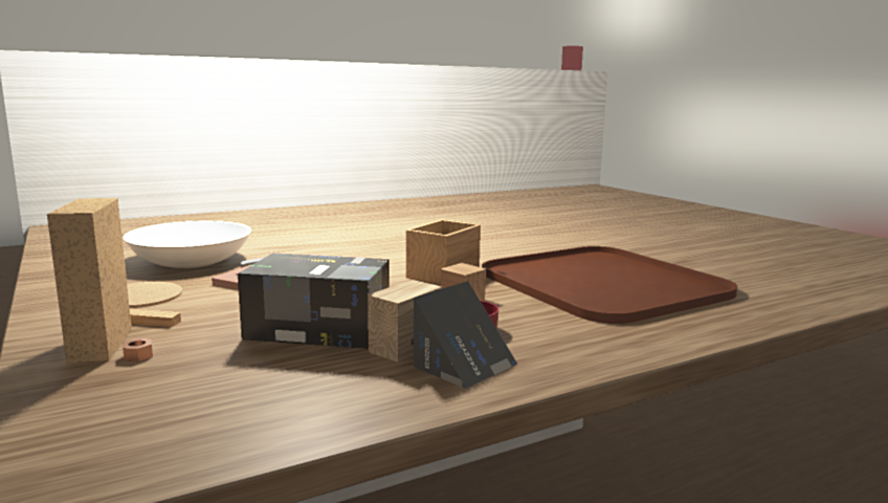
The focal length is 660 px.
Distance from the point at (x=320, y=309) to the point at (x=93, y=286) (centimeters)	21.1 centimeters
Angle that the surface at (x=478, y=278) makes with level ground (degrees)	89 degrees
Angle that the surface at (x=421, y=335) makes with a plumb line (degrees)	0 degrees
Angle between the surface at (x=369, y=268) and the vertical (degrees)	90 degrees
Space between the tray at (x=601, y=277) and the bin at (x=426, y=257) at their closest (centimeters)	0.5 centimeters
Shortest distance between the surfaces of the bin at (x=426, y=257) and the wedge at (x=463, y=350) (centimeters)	21.5 centimeters
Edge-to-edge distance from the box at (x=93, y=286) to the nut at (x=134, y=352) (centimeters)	1.0 centimeters
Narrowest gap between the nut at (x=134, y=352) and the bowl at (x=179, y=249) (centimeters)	27.1 centimeters
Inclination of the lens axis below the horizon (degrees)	14 degrees
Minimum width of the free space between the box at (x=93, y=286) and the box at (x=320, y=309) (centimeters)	11.9 centimeters
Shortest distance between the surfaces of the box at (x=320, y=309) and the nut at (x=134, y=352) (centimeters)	8.6 centimeters
